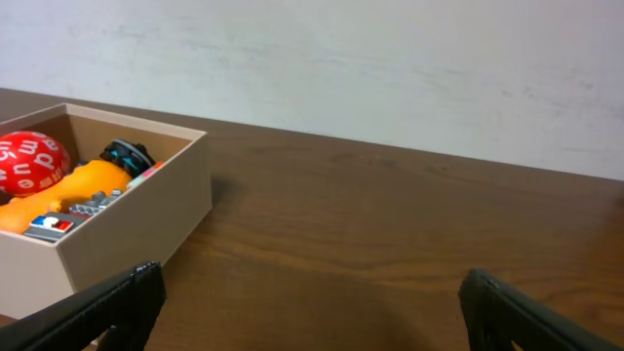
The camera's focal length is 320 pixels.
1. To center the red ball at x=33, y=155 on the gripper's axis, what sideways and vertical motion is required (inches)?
9.9 in to the left; 1.3 in down
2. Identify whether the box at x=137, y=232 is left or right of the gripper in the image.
left
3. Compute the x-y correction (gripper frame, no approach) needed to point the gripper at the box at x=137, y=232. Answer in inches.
5.5 in to the left; 3.1 in down
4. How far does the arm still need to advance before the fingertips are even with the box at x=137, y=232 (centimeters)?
approximately 14.0 cm
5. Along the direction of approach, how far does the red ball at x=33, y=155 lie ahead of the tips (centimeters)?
approximately 19.3 cm
